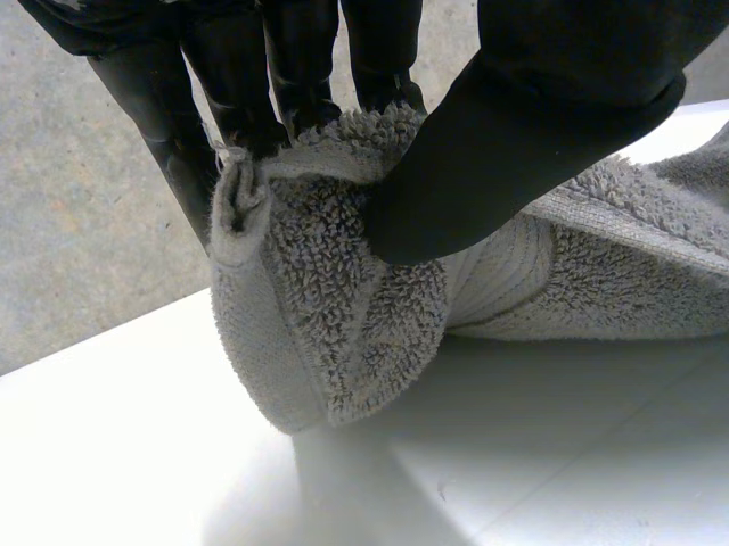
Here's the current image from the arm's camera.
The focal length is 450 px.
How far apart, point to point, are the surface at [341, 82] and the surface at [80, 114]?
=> 34 cm
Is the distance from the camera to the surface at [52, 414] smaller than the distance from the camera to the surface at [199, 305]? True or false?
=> true
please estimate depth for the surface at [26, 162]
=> 52 cm
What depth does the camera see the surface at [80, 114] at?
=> 53 cm
